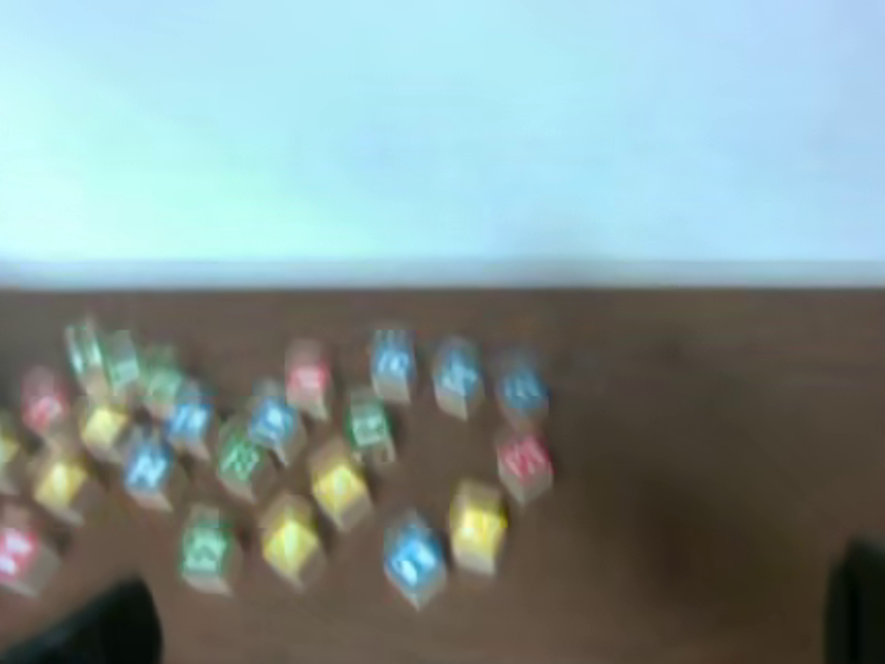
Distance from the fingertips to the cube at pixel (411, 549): 14 in.
